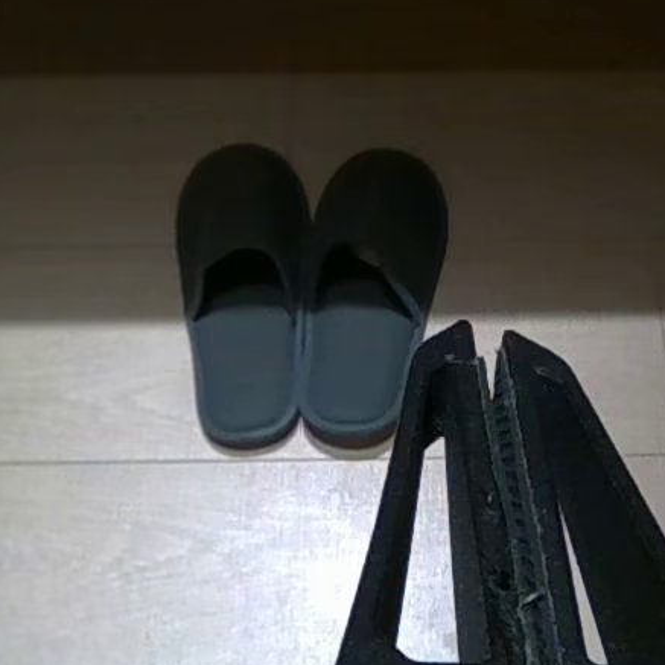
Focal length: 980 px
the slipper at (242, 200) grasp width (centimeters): 9.2
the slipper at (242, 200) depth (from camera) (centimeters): 78.0
